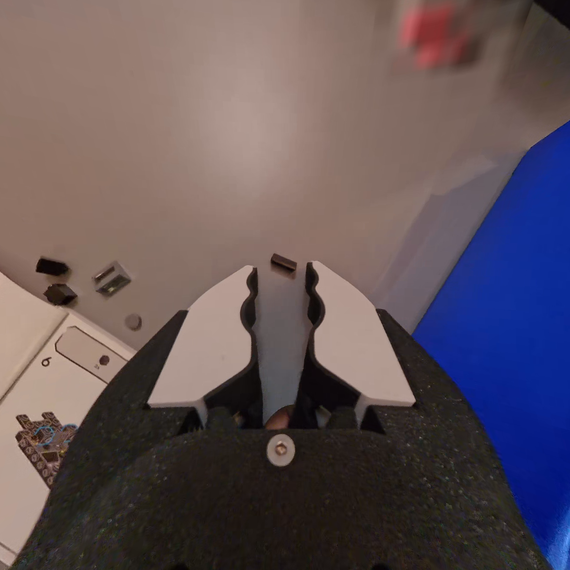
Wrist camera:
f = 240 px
Pick the nearer of the spot at (22, 272) and the spot at (376, 387). Answer: The spot at (376, 387)
Tell me the distance from the camera to the spot at (193, 28). Report lengths in m. Answer: Approximately 0.149 meters
The spot at (425, 394) closer than 0.1 meters to the lens? Answer: Yep
How far back from the lens is the spot at (558, 166), in m? Answer: Approximately 0.121 meters
quick q: the spot at (495, 424) under 0.14 meters from the cam? Answer: Yep
Could you estimate how far the spot at (96, 89) is from the camera, in m? Answer: Approximately 0.144 meters
